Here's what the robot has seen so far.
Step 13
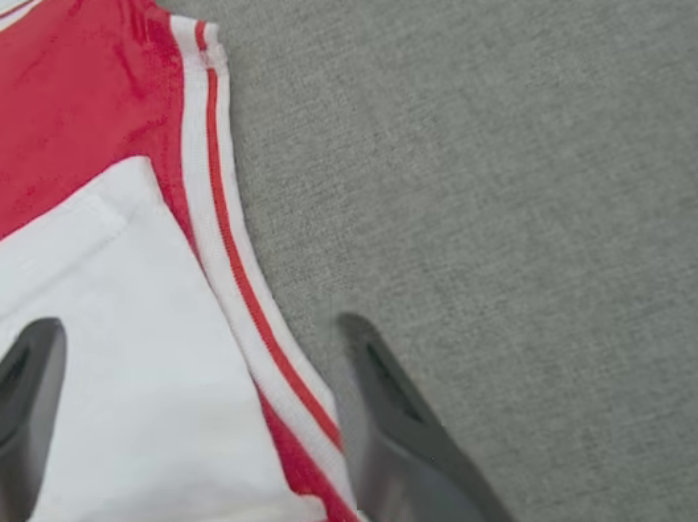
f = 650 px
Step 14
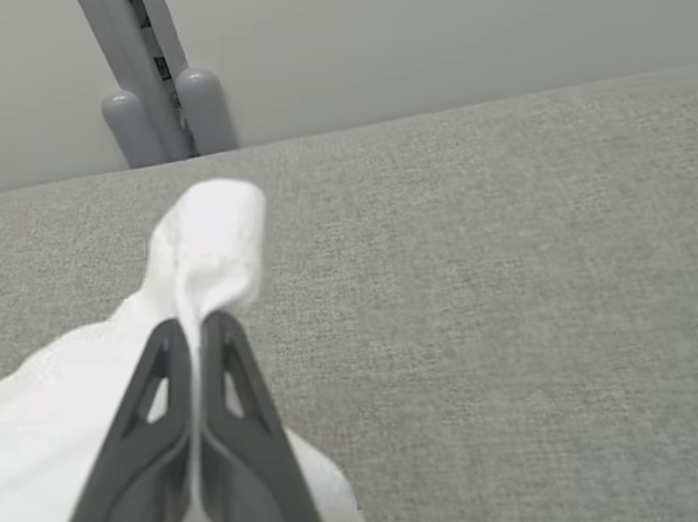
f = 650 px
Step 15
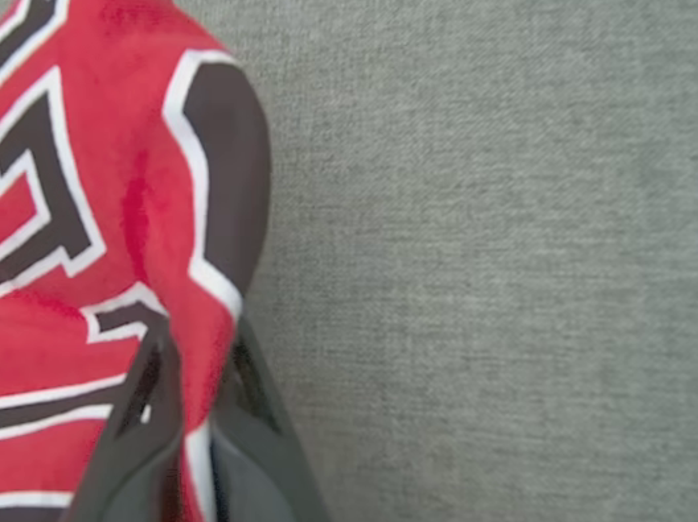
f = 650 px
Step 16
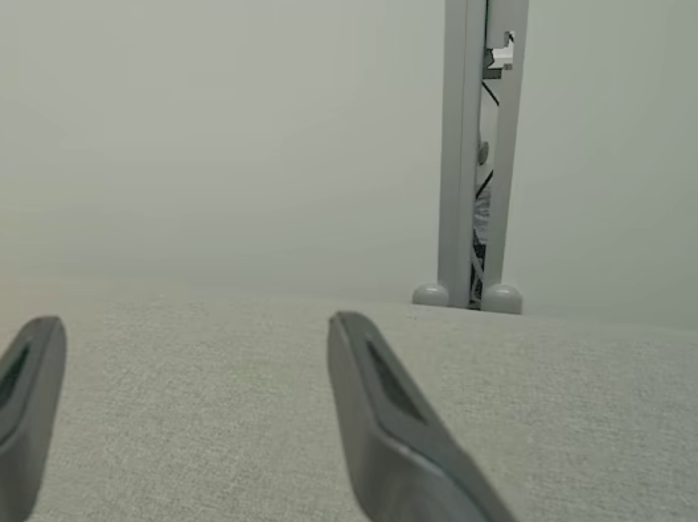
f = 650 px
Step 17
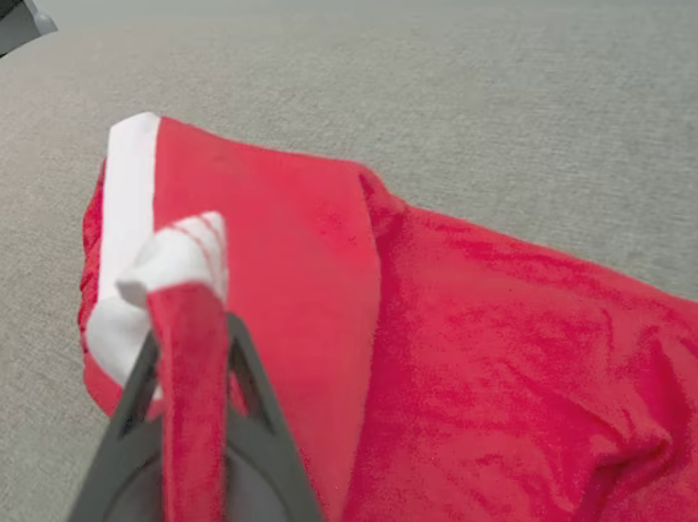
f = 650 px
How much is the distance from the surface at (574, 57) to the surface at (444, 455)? ~9.3 inches
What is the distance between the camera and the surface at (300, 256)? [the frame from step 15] ~5.1 inches
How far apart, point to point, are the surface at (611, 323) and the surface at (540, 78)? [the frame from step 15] ~1.9 inches
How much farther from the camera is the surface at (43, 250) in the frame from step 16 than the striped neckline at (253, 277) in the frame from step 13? 26.0 inches
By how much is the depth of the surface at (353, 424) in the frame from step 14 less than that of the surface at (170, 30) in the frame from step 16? 18.8 inches
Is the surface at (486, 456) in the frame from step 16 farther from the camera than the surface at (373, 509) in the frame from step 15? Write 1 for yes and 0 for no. 1
